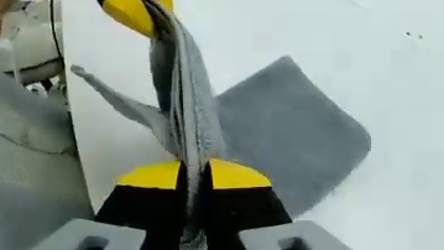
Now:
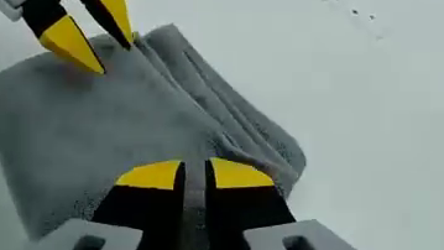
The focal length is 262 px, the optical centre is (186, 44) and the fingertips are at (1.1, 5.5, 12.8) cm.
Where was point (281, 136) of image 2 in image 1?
[352, 132]
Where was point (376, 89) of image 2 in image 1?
[420, 98]
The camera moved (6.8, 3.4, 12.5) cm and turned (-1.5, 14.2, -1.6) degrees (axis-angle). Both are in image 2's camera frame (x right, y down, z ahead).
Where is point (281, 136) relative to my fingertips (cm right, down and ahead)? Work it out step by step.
In image 1: (352, 132)
Lens distortion: too large to triangulate
Depth by eye ≈ 17.8 cm
Right of the camera ≈ 7.1 cm
Down from the camera ≈ 6.9 cm
Offset = (right, down, depth) - fingertips = (7.1, 6.9, 17.8) - (1.1, 5.5, 12.8) = (6.0, 1.4, 5.0) cm
Between the fingers? no
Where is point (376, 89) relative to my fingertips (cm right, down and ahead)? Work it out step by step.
In image 1: (420, 98)
Lens distortion: too large to triangulate
Depth by eye ≈ 23.5 cm
Right of the camera ≈ 21.4 cm
Down from the camera ≈ 5.1 cm
Offset = (right, down, depth) - fingertips = (21.4, 5.1, 23.5) - (1.1, 5.5, 12.8) = (20.3, -0.4, 10.7) cm
Between the fingers? no
